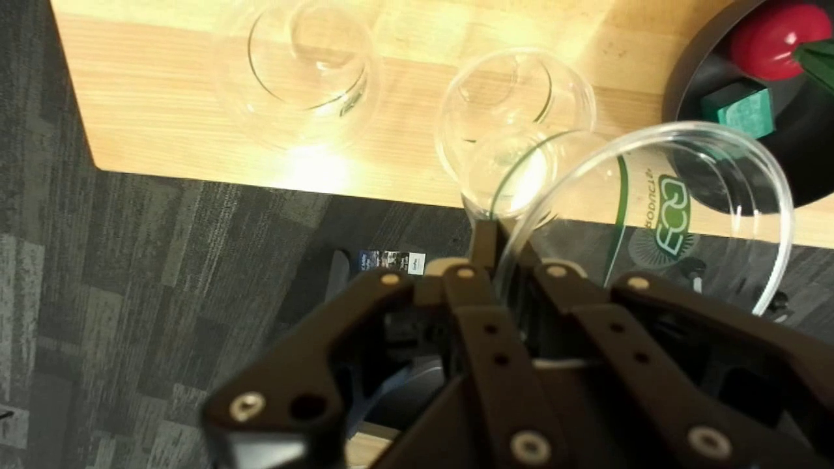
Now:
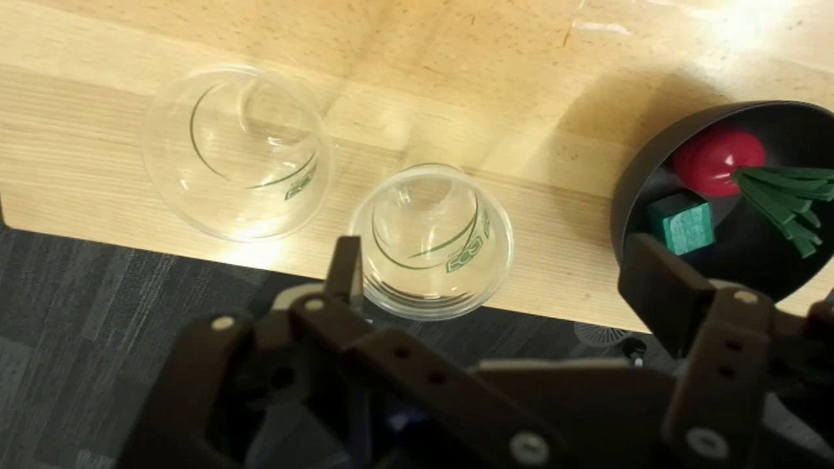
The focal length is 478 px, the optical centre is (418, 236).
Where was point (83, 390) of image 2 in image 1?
[169, 331]
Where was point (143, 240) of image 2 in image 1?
[214, 173]
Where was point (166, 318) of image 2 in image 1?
[234, 263]
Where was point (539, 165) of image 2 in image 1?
[585, 66]
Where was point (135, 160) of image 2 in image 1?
[199, 96]
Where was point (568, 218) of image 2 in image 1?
[617, 119]
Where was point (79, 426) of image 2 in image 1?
[171, 363]
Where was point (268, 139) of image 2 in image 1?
[317, 64]
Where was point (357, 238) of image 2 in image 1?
moved
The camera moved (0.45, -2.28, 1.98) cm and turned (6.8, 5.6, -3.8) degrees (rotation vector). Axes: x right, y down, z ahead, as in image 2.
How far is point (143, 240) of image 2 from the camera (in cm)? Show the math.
Match in image 1: (214, 173)
Lens distortion: small
Corrected for the turn = (214, 173) rotated by (-6.8, -5.6, 3.8) degrees = (162, 213)
Disparity in y = 213 - 240 = -27 px
Pixels from centre = 213 - 236 = -23 px
Depth = (focal length × move down - pixels from centre × move ahead) / disparity = (478 × (-2.28) - (-23) × 1.98) / (-27) = (-1089.84 - (-45.54)) / (-27) = -1044.3 / (-27) = 38.7 cm
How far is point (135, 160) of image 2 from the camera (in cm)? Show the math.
Match in image 1: (199, 96)
Lens distortion: small
Corrected for the turn = (199, 96) rotated by (-6.8, -5.6, 3.8) degrees = (156, 135)
Disparity in y = 135 - 160 = -25 px
Pixels from centre = 135 - 236 = -101 px
Depth = (focal length × move down - pixels from centre × move ahead) / disparity = (478 × (-2.28) - (-101) × 1.98) / (-25) = (-1089.84 - (-199.98)) / (-25) = -889.86 / (-25) = 35.6 cm
